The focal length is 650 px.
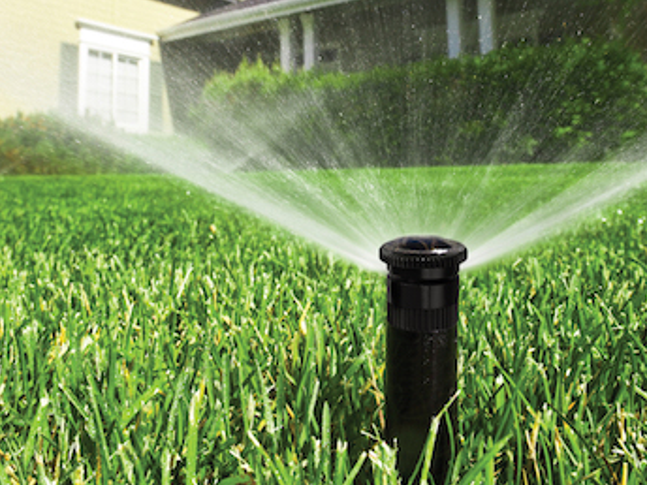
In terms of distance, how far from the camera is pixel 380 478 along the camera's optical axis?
0.76 m

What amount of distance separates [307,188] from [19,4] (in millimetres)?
15152

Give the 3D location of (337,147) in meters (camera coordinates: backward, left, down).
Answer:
(-3.24, -0.07, -0.48)

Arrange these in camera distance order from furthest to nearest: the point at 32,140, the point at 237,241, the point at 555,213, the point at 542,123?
1. the point at 32,140
2. the point at 542,123
3. the point at 237,241
4. the point at 555,213

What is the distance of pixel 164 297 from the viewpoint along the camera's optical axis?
166 centimetres

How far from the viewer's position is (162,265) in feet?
6.91

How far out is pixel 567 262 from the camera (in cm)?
225

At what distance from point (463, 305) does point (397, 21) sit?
12.3 meters

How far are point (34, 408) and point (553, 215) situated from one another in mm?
1686

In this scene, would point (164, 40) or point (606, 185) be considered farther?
point (164, 40)

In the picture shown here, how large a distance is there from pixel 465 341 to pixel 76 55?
53.8 feet

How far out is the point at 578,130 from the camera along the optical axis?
202 inches

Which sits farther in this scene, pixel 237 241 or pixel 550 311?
pixel 237 241

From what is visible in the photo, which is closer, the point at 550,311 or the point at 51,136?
the point at 550,311

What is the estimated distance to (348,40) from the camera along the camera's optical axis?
43.6ft

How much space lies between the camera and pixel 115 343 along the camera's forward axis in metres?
1.28

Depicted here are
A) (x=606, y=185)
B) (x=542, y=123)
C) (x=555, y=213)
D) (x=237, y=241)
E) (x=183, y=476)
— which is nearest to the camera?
(x=183, y=476)

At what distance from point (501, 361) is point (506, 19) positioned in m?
10.8

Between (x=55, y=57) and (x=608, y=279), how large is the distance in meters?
16.5

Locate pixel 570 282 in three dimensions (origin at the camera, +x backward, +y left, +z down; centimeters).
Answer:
(-180, -69, 11)

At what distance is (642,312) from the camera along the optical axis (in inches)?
60.3

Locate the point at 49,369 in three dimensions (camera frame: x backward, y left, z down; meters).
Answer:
(-1.20, 0.50, 0.23)

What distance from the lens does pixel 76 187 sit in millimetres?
6265
